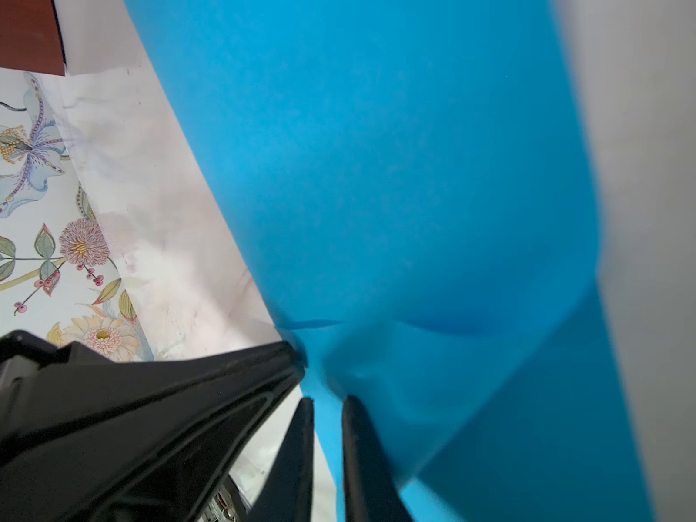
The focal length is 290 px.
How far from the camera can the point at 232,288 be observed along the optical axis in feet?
0.442

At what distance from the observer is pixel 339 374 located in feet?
0.308

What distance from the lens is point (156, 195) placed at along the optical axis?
17.2 cm

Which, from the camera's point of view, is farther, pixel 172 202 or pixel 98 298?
pixel 98 298

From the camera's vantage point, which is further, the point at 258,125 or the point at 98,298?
the point at 98,298

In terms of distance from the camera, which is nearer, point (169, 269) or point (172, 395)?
point (172, 395)

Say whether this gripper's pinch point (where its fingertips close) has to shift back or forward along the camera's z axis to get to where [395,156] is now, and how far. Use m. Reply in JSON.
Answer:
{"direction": "back", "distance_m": 0.044}

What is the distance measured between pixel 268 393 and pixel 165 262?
0.550 ft

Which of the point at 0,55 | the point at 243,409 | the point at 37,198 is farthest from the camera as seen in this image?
the point at 37,198

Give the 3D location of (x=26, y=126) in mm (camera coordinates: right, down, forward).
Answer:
(-574, -224, 464)

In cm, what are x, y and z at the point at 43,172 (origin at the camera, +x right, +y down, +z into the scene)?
(-56.1, -15.3, 48.5)

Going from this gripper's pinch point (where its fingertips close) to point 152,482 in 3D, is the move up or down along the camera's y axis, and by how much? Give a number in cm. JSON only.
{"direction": "down", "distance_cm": 2.2}

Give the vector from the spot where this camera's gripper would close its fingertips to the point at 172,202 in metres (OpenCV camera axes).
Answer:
(-0.089, -0.076, 0.058)

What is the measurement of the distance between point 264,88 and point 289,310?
0.066m

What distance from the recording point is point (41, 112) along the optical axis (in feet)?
1.564

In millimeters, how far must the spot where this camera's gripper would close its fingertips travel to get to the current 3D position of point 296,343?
23

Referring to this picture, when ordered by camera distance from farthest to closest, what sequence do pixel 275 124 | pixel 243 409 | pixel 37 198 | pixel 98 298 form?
pixel 98 298, pixel 37 198, pixel 243 409, pixel 275 124

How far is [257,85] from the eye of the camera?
0.065 metres

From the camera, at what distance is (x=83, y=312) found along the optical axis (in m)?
0.546

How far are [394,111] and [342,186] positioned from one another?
18mm

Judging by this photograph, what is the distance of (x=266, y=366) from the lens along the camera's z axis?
9.7 centimetres

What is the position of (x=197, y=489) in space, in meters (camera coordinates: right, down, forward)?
(-0.053, 0.076, 0.103)

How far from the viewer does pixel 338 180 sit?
6.1 cm

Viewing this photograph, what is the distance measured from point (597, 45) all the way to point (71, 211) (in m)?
0.746

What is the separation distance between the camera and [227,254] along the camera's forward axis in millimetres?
123

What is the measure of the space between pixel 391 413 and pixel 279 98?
0.264 feet

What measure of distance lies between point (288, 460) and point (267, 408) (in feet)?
0.136
